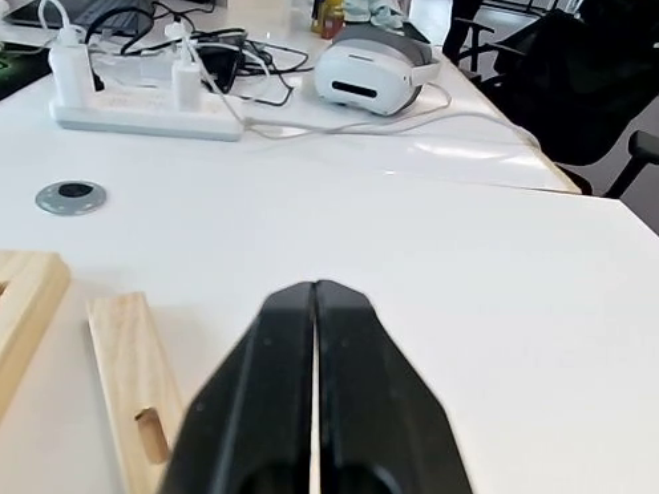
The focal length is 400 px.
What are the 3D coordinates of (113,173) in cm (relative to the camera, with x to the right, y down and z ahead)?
(-22.5, -7.7, 41.5)

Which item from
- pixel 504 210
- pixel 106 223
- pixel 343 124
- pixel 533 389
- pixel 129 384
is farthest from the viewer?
pixel 343 124

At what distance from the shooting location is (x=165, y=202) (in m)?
0.39

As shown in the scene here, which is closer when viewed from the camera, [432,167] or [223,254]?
[223,254]

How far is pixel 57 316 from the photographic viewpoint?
0.26 m

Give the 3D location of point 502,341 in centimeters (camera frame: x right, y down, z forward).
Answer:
(13.4, 7.4, 31.6)

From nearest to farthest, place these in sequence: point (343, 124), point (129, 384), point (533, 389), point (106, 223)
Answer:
point (129, 384) < point (533, 389) < point (106, 223) < point (343, 124)

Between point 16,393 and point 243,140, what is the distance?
38.9 centimetres

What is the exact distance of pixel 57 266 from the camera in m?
0.27

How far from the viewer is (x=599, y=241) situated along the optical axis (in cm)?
46.5

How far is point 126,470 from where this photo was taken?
0.587 ft

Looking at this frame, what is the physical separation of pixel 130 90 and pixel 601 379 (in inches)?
23.29

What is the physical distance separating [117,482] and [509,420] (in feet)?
0.77

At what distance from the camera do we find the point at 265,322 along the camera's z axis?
0.249 ft

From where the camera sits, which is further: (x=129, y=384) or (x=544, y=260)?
(x=544, y=260)

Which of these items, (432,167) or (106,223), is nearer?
(106,223)

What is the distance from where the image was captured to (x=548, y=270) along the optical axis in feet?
1.32

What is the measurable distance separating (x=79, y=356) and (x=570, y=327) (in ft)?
1.22

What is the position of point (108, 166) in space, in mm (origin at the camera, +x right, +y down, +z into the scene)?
(-235, -85, 424)

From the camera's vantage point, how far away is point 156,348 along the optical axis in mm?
232

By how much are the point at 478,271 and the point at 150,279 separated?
0.947 ft

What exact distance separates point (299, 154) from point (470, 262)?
25.1cm

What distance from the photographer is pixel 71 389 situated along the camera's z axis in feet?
0.72
